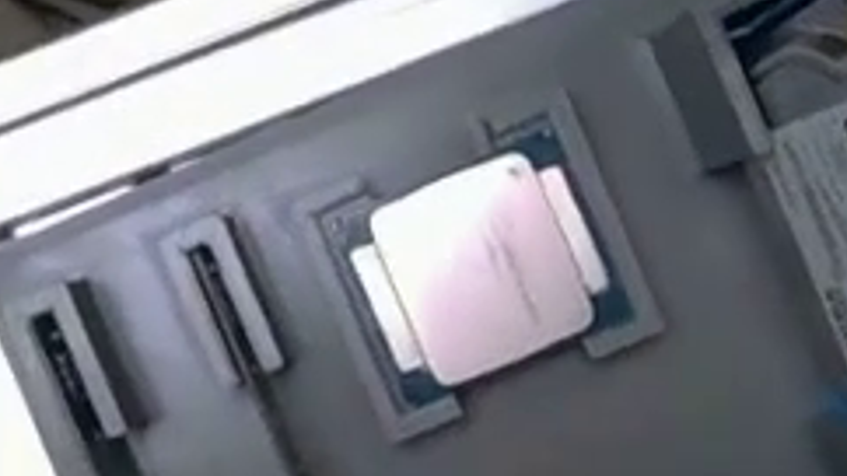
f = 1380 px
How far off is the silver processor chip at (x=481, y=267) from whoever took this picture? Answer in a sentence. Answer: Measured from the camera, the silver processor chip at (x=481, y=267) is 11.5in away.
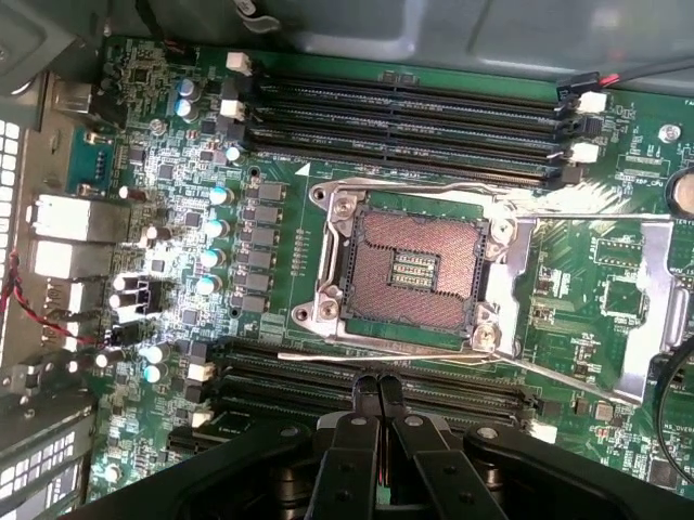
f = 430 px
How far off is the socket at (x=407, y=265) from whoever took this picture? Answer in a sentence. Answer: Measured from the camera, the socket at (x=407, y=265) is 7.6in away.
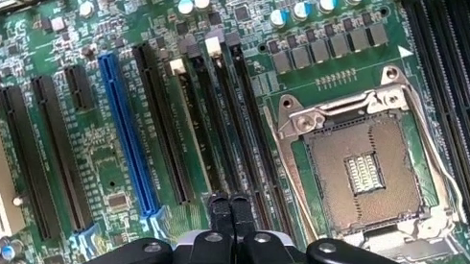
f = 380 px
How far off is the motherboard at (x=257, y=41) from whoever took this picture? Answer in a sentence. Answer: Measured from the camera, the motherboard at (x=257, y=41) is 8.1in away.
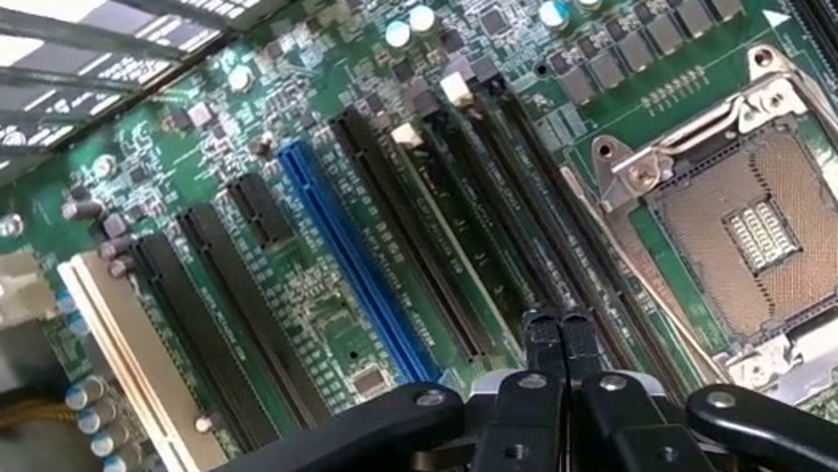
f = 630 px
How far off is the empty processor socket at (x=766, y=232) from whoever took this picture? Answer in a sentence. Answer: Measured from the camera, the empty processor socket at (x=766, y=232) is 7.7in away.
